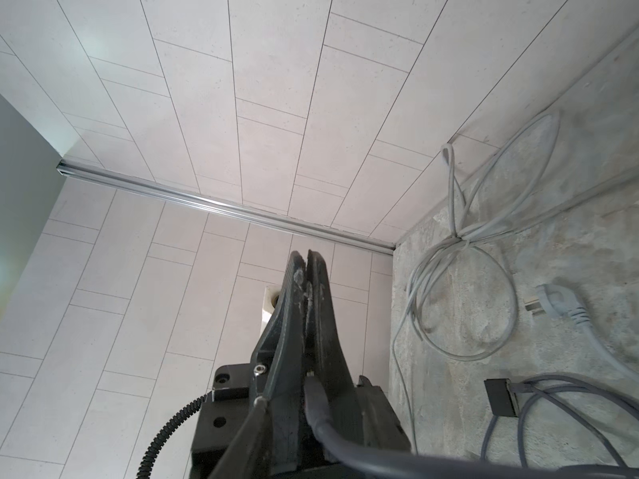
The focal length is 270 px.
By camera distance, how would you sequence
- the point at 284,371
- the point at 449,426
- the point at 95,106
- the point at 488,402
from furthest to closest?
1. the point at 95,106
2. the point at 449,426
3. the point at 488,402
4. the point at 284,371

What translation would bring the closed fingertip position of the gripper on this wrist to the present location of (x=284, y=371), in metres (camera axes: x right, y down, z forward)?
(-0.015, 0.000, 0.026)

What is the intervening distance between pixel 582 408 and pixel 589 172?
240mm

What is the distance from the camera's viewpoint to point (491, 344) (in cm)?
39.0

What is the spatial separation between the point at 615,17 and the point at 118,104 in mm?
746

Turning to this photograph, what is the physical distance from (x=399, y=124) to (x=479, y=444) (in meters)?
0.472

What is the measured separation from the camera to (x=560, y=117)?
370mm

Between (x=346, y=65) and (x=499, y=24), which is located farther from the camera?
(x=346, y=65)

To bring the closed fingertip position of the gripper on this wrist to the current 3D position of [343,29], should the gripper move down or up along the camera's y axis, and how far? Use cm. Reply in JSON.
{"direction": "up", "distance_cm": 31.1}

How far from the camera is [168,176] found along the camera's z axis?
0.706 m

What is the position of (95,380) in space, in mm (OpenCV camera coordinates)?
(-520, 304, 594)

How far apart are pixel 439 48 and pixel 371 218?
40.0 centimetres

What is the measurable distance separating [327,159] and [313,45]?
0.205 m

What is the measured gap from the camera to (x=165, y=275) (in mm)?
699

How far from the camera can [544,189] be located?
1.206ft

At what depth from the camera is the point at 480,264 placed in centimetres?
44.5

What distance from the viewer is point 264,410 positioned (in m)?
0.081

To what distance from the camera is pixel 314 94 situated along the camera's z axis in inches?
17.70

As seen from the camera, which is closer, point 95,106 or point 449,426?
point 449,426

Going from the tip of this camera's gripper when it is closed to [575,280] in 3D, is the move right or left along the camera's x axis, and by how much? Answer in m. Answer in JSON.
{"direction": "right", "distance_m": 0.286}

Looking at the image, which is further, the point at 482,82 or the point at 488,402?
the point at 482,82

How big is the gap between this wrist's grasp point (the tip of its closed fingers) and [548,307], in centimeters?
32.6

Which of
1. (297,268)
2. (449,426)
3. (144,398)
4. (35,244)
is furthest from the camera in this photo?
(35,244)

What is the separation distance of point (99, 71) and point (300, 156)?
371 millimetres

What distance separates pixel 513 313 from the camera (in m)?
0.362

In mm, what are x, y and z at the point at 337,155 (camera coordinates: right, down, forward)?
(35, -158, 554)

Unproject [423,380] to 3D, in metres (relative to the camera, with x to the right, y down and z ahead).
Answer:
(0.205, 0.263, 0.525)
